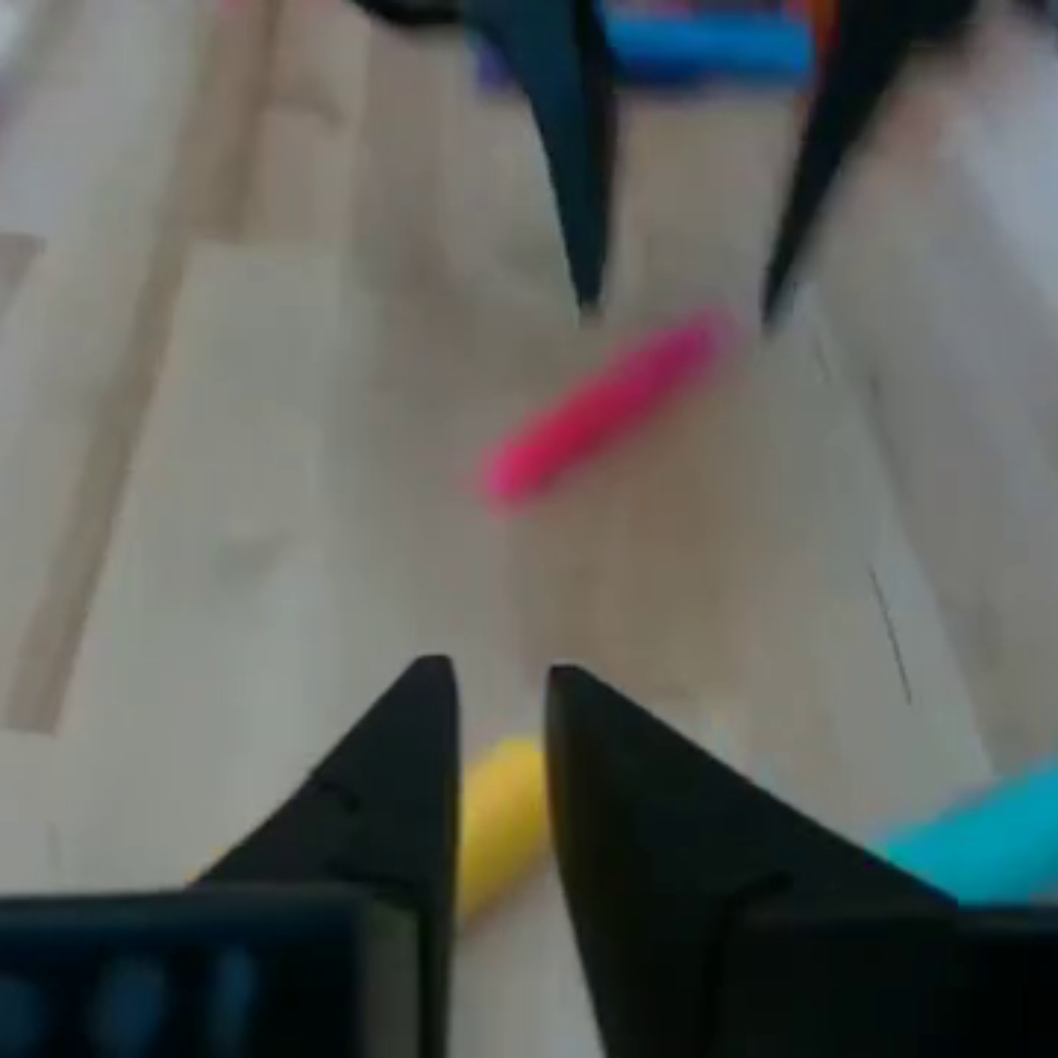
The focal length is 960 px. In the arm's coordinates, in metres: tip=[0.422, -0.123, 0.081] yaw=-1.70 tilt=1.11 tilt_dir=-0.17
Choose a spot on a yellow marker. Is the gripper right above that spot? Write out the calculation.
Yellow marker: pixel (498, 824)
Where the gripper would land: (455, 918)
Offset right in the image ≈ 0.005 m
Offset up in the image ≈ 0.009 m
Image right, in the arm's axes = (cos(yaw), sin(yaw)) = (cos(-1.70), sin(-1.70)) = (-0.129, -0.992)
Image up, in the arm's axes = (-sin(yaw), cos(yaw)) = (0.992, -0.129)
Move = offset right · image right + offset up · image up = 0.005 · (-0.129, -0.992) + 0.009 · (0.992, -0.129) = (0.008, -0.006) m
Target = tip + move = (0.422, -0.123) + (0.008, -0.006) = (0.430, -0.129) m
Length of the move = √(0.008² + (-0.006)²) = 0.010 m
Lined up (within 0.02 m)? 0.010 < 0.02, so yes
